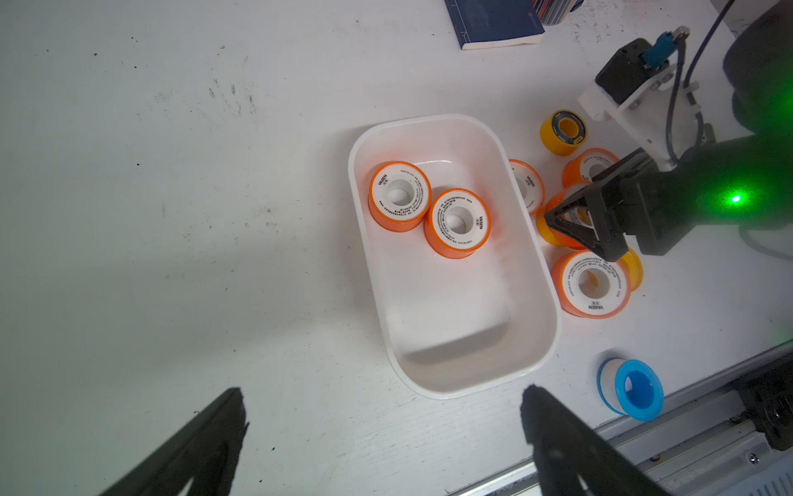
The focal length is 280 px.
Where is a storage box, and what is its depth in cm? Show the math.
Pixel: (472, 387)
Endpoints: (419, 117), (488, 388)
Size in pixels = sqrt((488 - 419)**2 + (388 - 117)**2) = 280 px
True size ~ 24.6 cm
Depth = focal length * true size / size in pixels = 280 * 24.6 / 280 = 24.6 cm
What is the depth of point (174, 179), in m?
0.31
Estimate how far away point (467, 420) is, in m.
0.28
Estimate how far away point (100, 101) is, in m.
0.32
